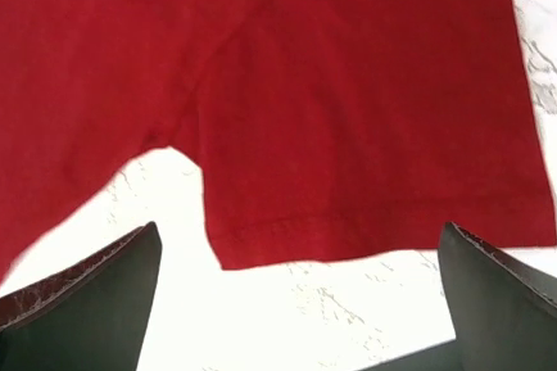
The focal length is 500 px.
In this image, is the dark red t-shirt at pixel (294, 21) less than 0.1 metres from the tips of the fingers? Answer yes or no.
No

